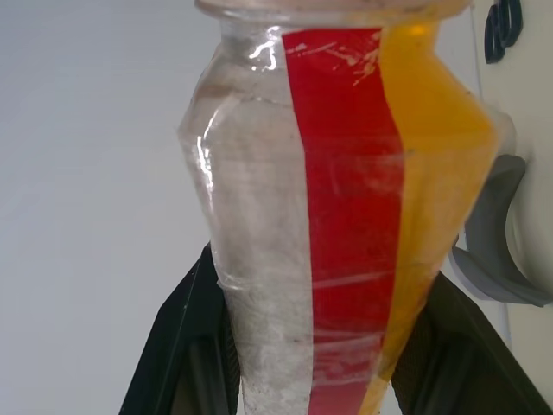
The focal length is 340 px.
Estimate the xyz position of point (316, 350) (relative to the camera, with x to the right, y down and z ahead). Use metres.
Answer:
(0.008, 0.027, 0.066)

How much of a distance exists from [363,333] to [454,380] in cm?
1.9

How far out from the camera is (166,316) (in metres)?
0.063

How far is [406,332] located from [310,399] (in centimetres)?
2.5

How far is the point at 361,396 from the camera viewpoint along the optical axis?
0.240 feet

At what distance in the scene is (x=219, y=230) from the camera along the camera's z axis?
64 millimetres

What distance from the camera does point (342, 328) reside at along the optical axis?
0.063 metres

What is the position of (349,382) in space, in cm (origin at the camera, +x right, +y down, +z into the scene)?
(1.5, 3.6, 7.0)

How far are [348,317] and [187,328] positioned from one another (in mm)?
29

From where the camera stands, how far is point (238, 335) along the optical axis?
6.9 cm

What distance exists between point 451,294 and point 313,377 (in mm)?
33

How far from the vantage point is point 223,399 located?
0.068 meters

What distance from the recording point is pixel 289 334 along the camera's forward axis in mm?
65

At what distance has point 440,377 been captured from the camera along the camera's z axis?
0.063 m
